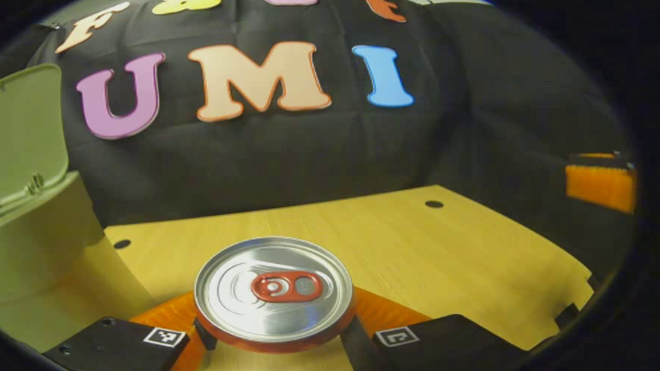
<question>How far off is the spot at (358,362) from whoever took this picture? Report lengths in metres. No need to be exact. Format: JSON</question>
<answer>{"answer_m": 0.07}</answer>
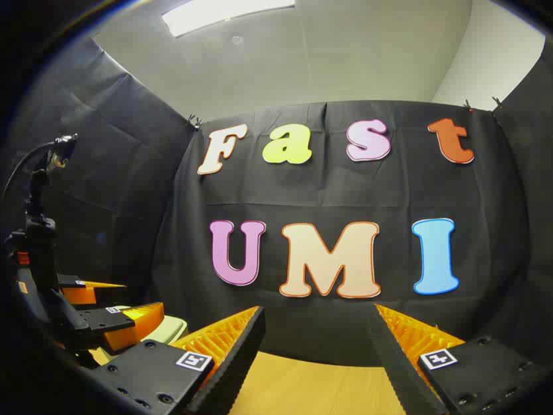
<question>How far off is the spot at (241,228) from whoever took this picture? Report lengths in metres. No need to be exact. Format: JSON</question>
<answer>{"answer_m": 0.87}</answer>
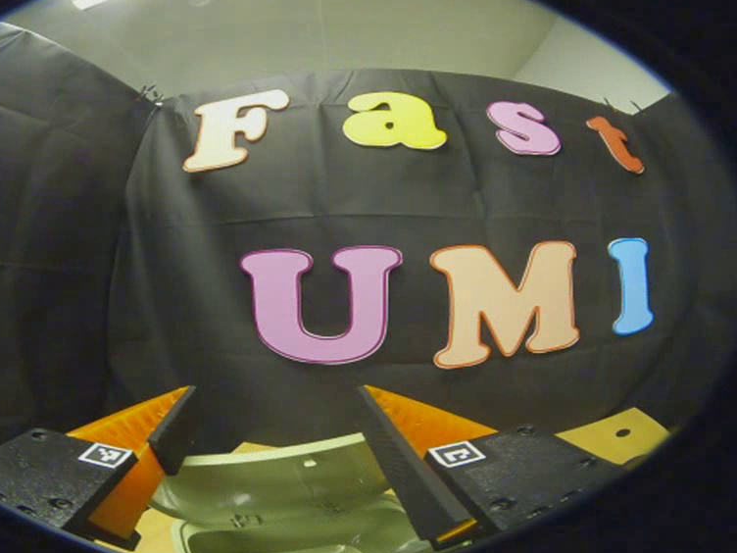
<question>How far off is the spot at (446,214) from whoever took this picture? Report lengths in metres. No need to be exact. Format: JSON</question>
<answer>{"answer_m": 0.62}</answer>
